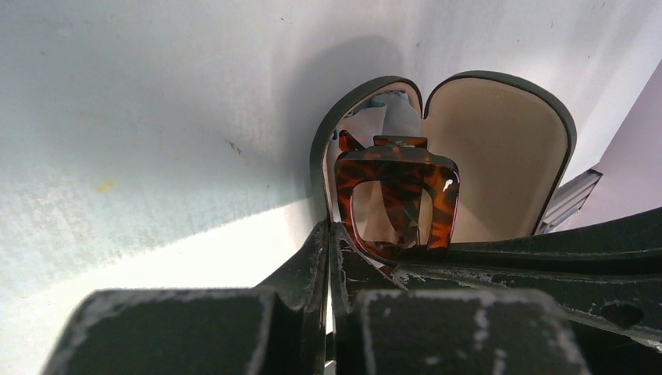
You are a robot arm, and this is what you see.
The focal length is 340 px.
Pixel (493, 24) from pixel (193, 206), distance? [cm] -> 18.1
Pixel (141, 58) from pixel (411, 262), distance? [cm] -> 12.2
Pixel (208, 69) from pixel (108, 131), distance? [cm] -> 3.5
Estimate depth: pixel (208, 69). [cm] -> 10.5
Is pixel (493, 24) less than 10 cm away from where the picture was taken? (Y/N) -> N
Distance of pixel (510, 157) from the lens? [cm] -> 13.6
